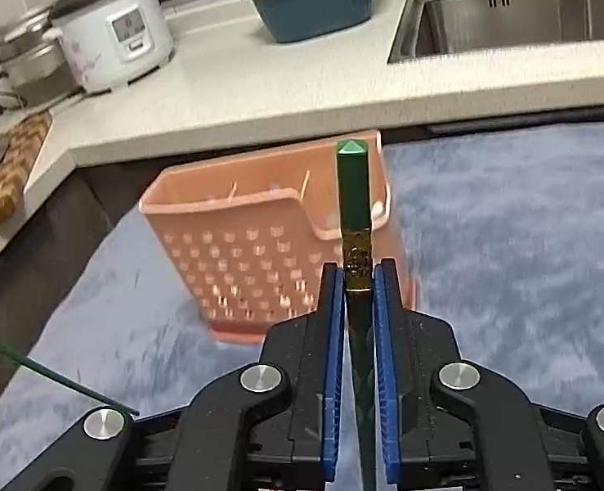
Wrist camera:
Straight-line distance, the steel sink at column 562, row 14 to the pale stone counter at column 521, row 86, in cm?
51.7 cm
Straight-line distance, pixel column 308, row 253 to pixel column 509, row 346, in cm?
16.0 cm
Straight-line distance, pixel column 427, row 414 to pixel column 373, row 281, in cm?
5.2 cm
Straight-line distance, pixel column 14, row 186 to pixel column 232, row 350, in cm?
49.7 cm
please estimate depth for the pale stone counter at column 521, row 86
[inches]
21.6 in
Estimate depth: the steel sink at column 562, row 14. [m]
0.877 m
